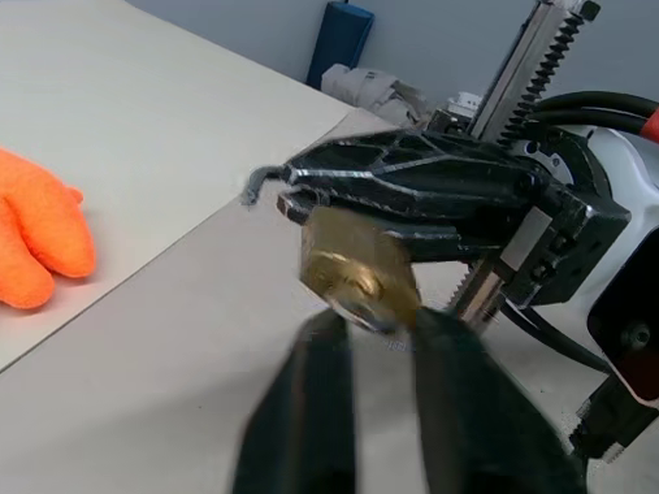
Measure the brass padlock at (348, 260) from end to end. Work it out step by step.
Actual size: about 2.7 cm
Edge pixels: (304, 225), (414, 313)
Size in the image = sqrt((414 - 304)^2 + (313 - 225)^2) = 141 px
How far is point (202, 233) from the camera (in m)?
0.354
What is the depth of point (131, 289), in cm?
29.3
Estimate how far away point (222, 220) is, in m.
0.374
